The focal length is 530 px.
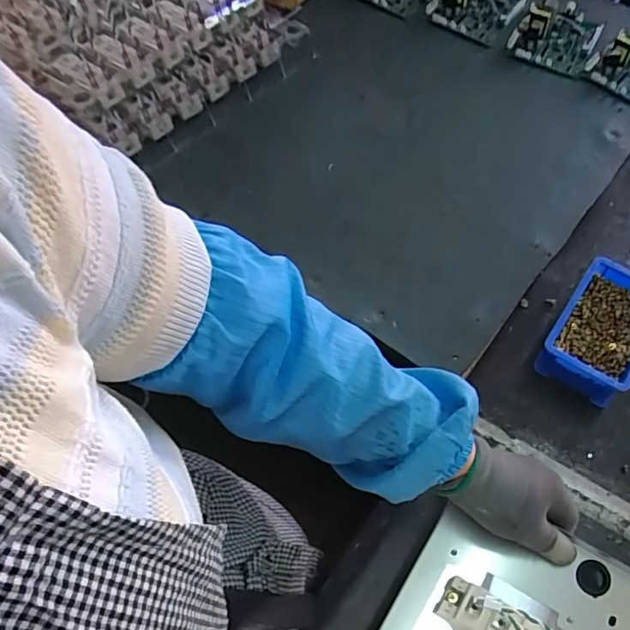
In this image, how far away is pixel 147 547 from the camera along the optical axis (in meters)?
0.193

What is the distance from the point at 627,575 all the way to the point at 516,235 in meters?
0.442

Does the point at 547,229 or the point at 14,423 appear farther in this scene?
the point at 547,229

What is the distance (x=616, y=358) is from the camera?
53.0 centimetres

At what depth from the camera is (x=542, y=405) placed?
21.58 inches

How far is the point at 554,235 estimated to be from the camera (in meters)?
0.681

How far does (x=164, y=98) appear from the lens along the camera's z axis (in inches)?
33.15

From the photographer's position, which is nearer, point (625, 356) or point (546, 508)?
point (546, 508)

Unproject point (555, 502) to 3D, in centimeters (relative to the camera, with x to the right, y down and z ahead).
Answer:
(20.1, 15.6, 39.2)

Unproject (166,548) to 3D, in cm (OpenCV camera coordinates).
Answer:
(-5.6, 9.1, 20.0)

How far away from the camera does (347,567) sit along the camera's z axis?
471 mm

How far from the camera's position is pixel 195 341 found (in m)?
0.290

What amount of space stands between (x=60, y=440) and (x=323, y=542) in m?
0.402

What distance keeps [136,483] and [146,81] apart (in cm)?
71.8

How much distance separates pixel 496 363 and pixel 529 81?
1.685 feet

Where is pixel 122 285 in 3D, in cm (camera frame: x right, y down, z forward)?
(-7.7, -0.9, 24.2)

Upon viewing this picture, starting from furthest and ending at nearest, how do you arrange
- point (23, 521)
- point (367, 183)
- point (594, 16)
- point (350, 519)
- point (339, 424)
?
point (594, 16) > point (367, 183) > point (350, 519) > point (339, 424) > point (23, 521)

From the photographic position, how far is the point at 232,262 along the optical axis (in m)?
0.304

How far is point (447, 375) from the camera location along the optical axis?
0.420 m

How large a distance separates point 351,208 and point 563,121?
1.159 ft

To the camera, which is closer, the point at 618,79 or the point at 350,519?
the point at 350,519

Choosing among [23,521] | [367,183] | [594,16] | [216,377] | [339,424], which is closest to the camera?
[23,521]

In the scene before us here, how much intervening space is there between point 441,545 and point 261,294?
274mm
